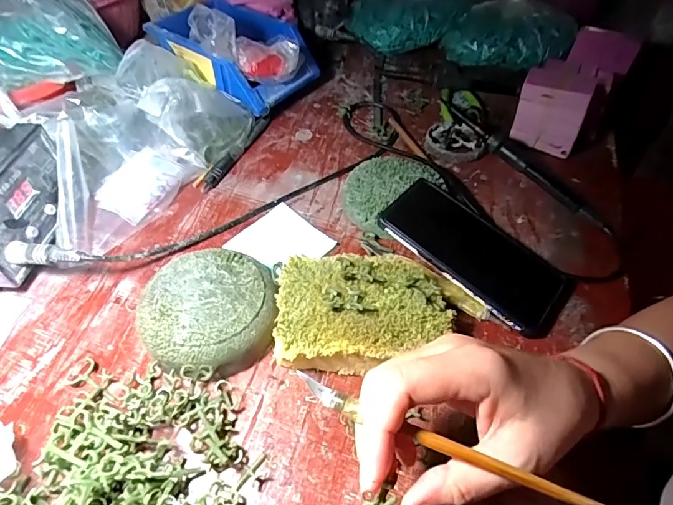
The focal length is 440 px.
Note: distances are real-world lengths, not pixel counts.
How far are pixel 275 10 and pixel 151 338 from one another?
462mm

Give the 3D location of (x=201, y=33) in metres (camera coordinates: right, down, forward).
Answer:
(-0.154, -0.250, 0.504)

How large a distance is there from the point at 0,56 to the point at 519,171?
21.08 inches

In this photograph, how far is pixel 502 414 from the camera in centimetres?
21.6

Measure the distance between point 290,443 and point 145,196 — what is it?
27.4 cm

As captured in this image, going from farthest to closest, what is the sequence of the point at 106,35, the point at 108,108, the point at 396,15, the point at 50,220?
the point at 396,15 → the point at 106,35 → the point at 108,108 → the point at 50,220

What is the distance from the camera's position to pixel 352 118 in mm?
563

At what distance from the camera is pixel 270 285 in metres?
0.348

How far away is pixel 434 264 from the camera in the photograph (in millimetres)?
382

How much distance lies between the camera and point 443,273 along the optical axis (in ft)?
1.249

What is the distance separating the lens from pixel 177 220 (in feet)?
1.418

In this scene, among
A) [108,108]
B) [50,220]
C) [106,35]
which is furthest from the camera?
[106,35]

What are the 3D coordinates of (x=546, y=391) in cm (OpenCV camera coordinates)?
(10.5, 7.0, 22.1)

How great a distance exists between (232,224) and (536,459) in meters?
0.319

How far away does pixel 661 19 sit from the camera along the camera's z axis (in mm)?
906

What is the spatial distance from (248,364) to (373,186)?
0.213 meters

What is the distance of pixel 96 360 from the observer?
13.12 inches

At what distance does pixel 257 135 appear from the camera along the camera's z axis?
0.518 m

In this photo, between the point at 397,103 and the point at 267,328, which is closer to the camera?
the point at 267,328

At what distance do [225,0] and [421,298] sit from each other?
1.607 ft

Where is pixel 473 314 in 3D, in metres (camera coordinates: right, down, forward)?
(0.114, 0.052, 0.369)

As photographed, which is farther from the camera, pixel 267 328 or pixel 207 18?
pixel 207 18

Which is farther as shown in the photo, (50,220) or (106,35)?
(106,35)
